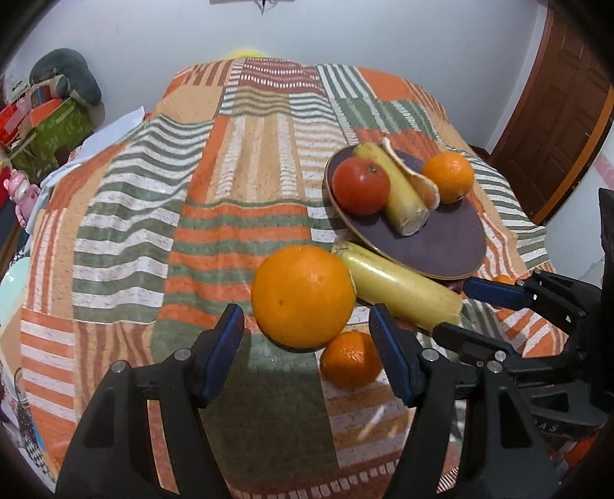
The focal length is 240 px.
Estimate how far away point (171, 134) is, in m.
0.251
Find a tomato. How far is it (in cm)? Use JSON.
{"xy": [361, 186], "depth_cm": 17.8}
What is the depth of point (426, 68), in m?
1.034
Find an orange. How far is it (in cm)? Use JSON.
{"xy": [303, 298], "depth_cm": 12.2}
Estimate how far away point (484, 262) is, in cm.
21.7
